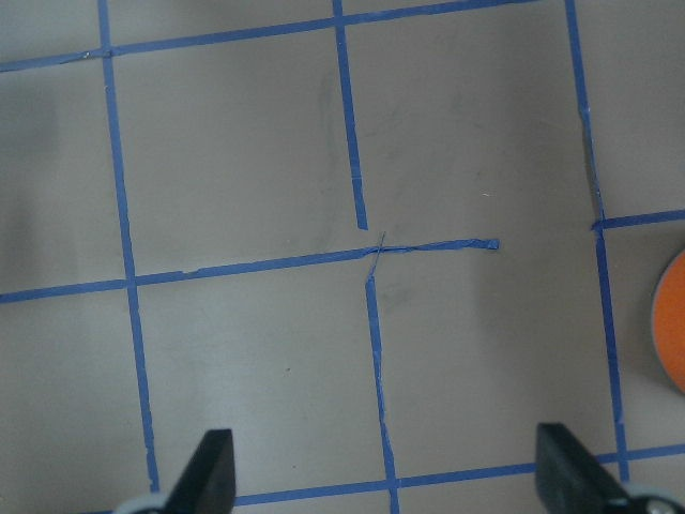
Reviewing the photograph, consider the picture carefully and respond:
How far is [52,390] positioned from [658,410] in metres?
0.63

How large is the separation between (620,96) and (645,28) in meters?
0.07

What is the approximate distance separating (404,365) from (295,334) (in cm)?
11.6

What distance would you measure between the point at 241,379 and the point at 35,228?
26.5 cm

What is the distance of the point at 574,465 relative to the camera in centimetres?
12.1

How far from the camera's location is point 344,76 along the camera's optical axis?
51.0 centimetres

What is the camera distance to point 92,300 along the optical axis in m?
0.52

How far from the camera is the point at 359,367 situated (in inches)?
20.15

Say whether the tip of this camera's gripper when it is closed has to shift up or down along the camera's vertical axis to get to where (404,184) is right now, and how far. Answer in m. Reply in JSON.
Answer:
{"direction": "up", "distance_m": 0.134}

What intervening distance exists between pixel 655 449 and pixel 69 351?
615 mm

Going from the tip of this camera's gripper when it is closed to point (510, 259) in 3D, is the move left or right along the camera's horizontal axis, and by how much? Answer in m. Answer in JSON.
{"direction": "right", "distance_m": 0.158}

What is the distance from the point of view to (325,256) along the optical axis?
51.1 cm

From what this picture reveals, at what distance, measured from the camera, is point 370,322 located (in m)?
0.51

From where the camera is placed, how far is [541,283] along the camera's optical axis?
20.03 inches

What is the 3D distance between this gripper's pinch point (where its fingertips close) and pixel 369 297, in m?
0.35

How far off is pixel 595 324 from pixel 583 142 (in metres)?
0.19

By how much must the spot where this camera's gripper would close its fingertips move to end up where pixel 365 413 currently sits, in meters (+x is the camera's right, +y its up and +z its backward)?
(0.010, -0.102, -0.352)

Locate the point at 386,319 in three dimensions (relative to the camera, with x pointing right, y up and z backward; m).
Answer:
(0.044, -0.063, -0.511)

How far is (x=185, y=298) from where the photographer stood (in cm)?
51.4

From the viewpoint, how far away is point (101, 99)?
0.51 m

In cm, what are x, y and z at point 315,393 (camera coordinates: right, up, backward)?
(-3.0, -13.9, -51.3)

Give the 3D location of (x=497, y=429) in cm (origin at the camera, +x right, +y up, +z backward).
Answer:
(15.7, -17.6, -51.0)
